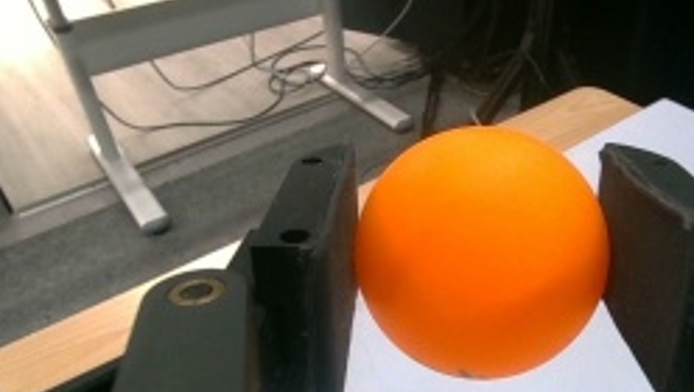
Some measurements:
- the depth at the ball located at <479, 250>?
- approx. 0.09 m
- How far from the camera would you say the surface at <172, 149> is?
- approx. 1.94 m
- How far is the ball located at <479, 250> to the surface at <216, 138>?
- approx. 1.95 m
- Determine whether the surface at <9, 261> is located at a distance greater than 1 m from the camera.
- yes
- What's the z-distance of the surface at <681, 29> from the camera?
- approx. 1.36 m
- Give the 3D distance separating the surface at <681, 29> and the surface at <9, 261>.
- approx. 1.69 m
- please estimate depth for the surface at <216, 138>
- approx. 1.99 m
